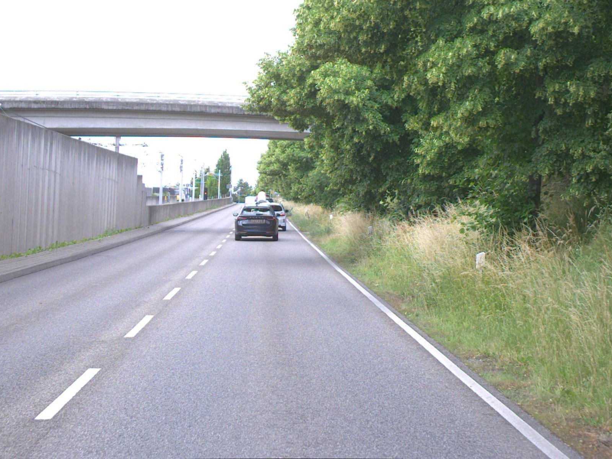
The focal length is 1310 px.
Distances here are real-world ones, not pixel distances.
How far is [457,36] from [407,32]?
1.10 metres

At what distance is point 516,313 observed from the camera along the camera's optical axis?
1648cm

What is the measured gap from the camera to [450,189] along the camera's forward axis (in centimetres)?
3236

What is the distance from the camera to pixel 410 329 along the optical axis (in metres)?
16.6

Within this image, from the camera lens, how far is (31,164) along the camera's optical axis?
3212cm

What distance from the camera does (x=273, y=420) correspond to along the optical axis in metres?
9.54

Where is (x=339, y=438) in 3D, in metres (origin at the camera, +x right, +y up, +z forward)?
(0.23, -1.41, 8.87)

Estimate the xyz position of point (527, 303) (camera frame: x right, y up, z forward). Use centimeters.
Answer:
(271, -90, 1612)

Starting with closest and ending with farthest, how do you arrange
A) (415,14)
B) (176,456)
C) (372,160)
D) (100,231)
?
(176,456), (415,14), (372,160), (100,231)

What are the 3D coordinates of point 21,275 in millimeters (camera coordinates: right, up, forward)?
(-5650, -902, 25928)

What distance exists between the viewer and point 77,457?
7999mm

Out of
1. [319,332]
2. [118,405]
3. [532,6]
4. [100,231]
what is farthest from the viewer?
[100,231]

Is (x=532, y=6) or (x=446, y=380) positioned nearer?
(x=446, y=380)

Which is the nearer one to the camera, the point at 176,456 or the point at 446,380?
the point at 176,456

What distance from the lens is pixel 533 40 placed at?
21370 mm

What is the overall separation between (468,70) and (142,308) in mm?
6066

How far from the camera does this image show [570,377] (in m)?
11.8

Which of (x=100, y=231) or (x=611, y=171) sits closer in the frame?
(x=611, y=171)

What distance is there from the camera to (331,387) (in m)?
11.4

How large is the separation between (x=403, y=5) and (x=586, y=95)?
3.25 metres

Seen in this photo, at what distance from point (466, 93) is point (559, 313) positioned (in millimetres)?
5752

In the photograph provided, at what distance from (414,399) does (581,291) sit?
11.7ft

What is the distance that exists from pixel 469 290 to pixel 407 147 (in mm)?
16054
